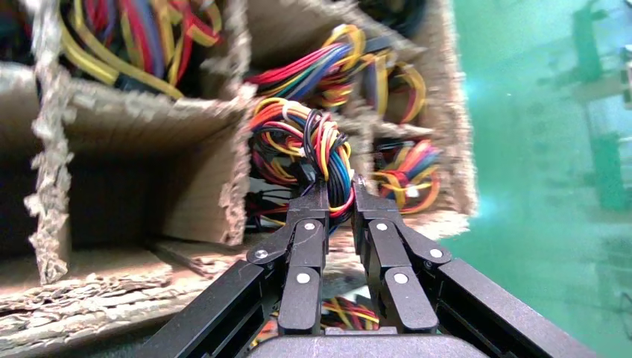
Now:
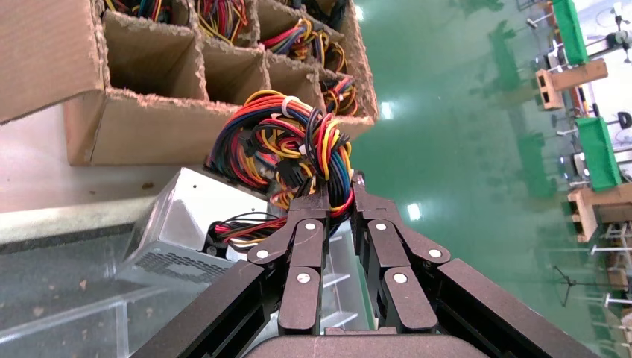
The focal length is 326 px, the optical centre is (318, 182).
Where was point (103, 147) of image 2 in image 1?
out of view
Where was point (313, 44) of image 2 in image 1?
[364, 76]
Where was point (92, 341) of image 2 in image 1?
out of view
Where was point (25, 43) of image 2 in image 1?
out of view
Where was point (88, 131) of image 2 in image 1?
out of view
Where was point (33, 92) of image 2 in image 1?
out of view
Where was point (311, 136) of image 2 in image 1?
moved
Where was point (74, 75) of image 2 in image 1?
out of view
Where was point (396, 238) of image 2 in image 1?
on the gripper
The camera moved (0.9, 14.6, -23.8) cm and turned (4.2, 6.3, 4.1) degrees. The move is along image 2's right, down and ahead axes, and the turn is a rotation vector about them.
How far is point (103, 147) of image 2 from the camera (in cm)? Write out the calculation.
Same point in image 1: out of view, so can't triangulate
Estimated depth ≈ 33.6 cm
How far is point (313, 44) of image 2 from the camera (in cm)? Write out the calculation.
Same point in image 1: (364, 76)
Lens distortion: small
With the camera's turn undone = (364, 76) rotated by (-4.2, -6.3, -4.1) degrees = (321, 101)
Disparity in y = 101 − 44 = 57 px
Pixels from centre = 101 − 182 = -81 px
Depth = (focal length × move down − pixels from centre × move ahead) ÷ disparity = (326 × 14.6 − (-81) × (-23.8)) ÷ 57 = (4759.6 − 1927.8) ÷ 57 = 2831.8 ÷ 57 = 49.7 cm
